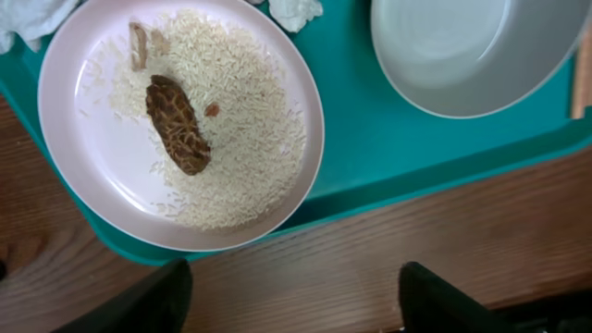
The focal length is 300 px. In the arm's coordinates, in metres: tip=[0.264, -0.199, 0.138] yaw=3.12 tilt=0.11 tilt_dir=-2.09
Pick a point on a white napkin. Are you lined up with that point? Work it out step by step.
White napkin: pixel (31, 18)
Spot straight below the gripper: (287, 149)
Offset right in the picture ≈ -0.153 m
Offset up in the picture ≈ 0.085 m
Picture right, in the arm's axes = (cos(yaw), sin(yaw)) = (cos(3.12), sin(3.12)) = (-1.000, 0.022)
Picture up, in the arm's axes = (-sin(yaw), cos(yaw)) = (-0.022, -1.000)
Move = offset right × picture right + offset up × picture up = -0.153 × (-1.000, 0.022) + 0.085 × (-0.022, -1.000) = (0.151, -0.088) m
Goal = tip + move = (0.264, -0.199) + (0.151, -0.088) = (0.415, -0.287) m
Length of the move = √(0.151² + (-0.088)²) = 0.175 m
Lined up (within 0.02 m)? 0.175 ≥ 0.02, so no
